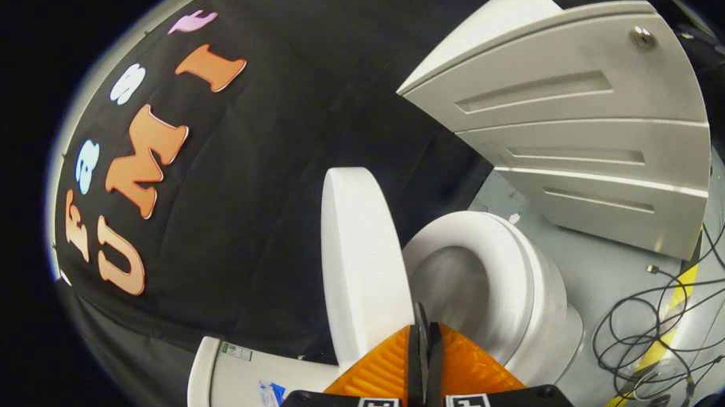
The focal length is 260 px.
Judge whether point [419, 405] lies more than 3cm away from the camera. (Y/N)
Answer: Y.
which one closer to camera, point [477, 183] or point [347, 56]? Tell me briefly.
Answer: Of the two, point [477, 183] and point [347, 56], the one nearest the camera is point [347, 56].
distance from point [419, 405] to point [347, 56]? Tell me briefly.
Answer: A string stretched from point [419, 405] to point [347, 56] would measure 115.3cm.
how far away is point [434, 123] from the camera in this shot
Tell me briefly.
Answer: Along the camera's viewing axis, point [434, 123] is 105.1cm out.
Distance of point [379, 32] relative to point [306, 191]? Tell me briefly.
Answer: From point [306, 191] to point [379, 32] it is 84.4cm.
